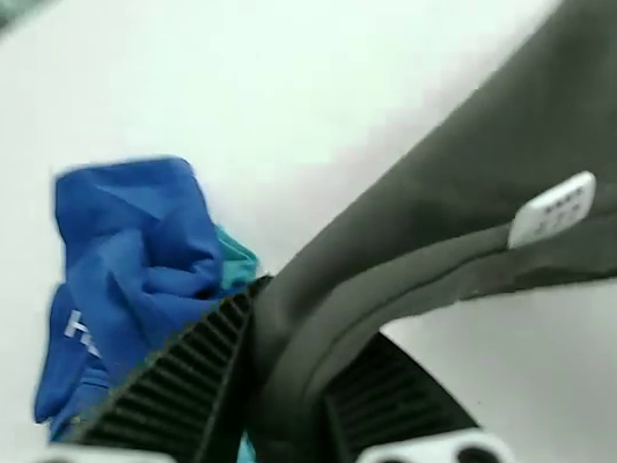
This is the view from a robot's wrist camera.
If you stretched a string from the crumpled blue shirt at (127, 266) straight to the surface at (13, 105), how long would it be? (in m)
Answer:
Approx. 0.250 metres
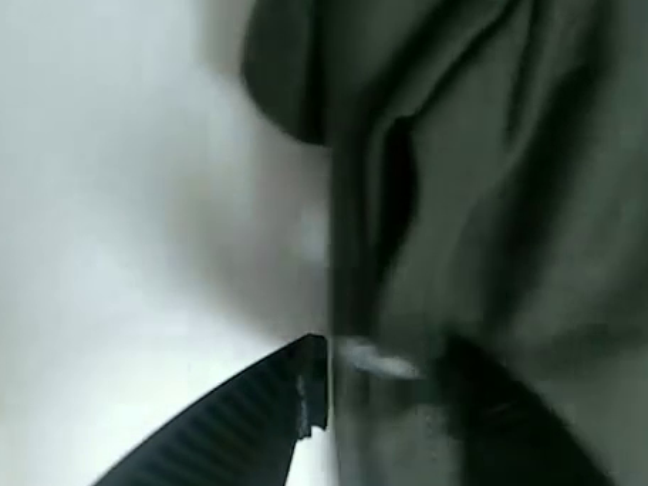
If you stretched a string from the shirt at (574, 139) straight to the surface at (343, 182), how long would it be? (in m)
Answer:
Approx. 0.041 metres
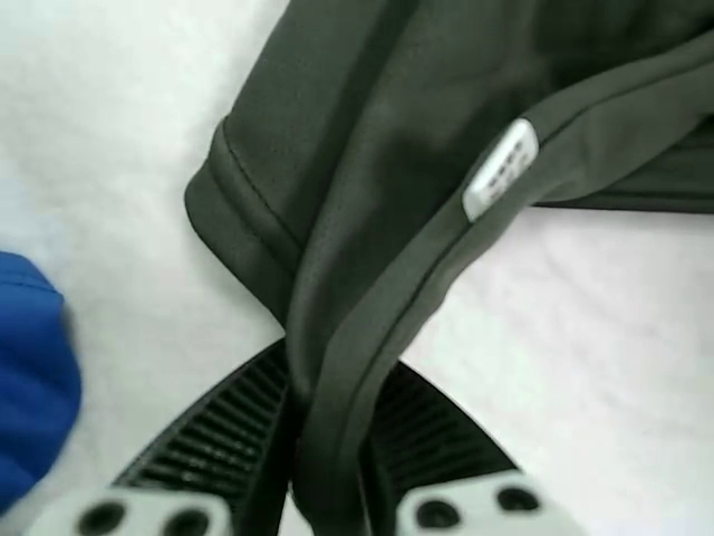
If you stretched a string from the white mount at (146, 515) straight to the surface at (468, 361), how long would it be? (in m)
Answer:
Approx. 0.087 metres
